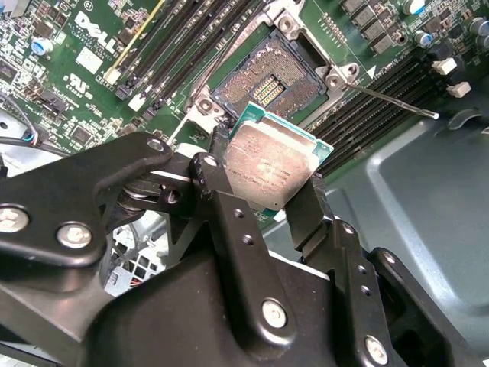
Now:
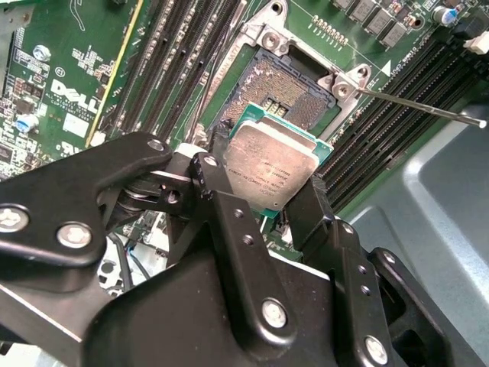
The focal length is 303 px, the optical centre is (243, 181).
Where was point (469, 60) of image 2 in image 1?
[433, 77]
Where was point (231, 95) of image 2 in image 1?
[240, 64]
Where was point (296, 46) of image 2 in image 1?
[304, 34]
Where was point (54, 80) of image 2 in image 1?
[80, 12]
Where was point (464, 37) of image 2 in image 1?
[433, 57]
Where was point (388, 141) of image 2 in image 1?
[360, 133]
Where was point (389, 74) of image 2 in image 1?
[372, 77]
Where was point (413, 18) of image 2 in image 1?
[399, 35]
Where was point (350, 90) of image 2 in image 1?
[339, 82]
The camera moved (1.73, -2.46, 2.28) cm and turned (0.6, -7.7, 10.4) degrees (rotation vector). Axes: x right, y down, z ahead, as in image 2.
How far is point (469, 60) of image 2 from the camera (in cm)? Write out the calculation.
Same point in image 1: (433, 77)
Lens distortion: small
Without the rotation = (433, 77) rotated by (-0.6, 7.7, -10.4) degrees = (469, 31)
Parallax in y = 31 - 60 = -29 px
Pixels from centre = 31 - 181 = -150 px
Depth = (focal length * move down - pixels from centre * move ahead) / parallax = (303 * (-2.46) - (-150) * 2.28) / (-29) = (-745.38 - (-342)) / (-29) = -403.38 / (-29) = 13.9 cm
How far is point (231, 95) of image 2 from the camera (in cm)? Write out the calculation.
Same point in image 1: (240, 64)
Lens distortion: small
Without the rotation = (240, 64) rotated by (-0.6, 7.7, -10.4) degrees = (260, 66)
Parallax in x = 260 - 231 = 29 px
Pixels from centre = 260 - 243 = 17 px
Depth = (focal length * move right - pixels from centre * move ahead) / parallax = (303 * 1.73 - 17 * 2.28) / 29 = (524.19 - 38.76) / 29 = 485.43 / 29 = 16.7 cm
